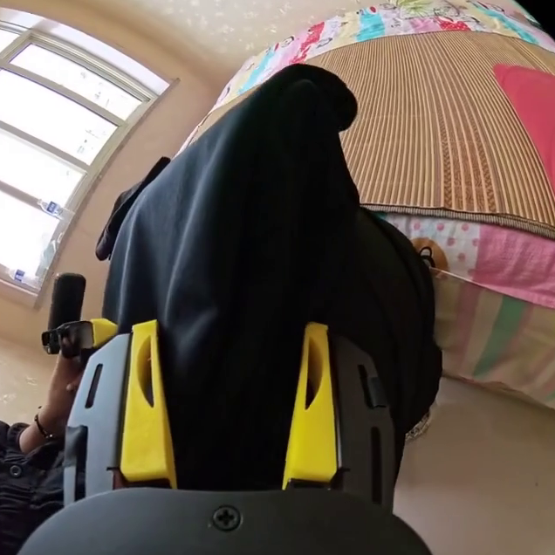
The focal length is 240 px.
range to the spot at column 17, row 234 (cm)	104.2
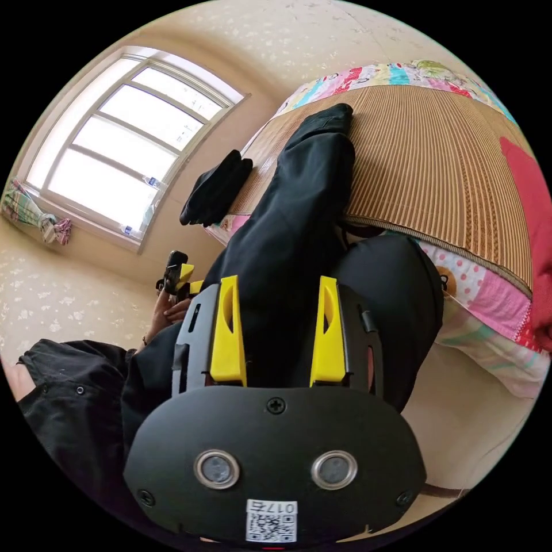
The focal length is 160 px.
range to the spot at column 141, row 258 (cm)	120.5
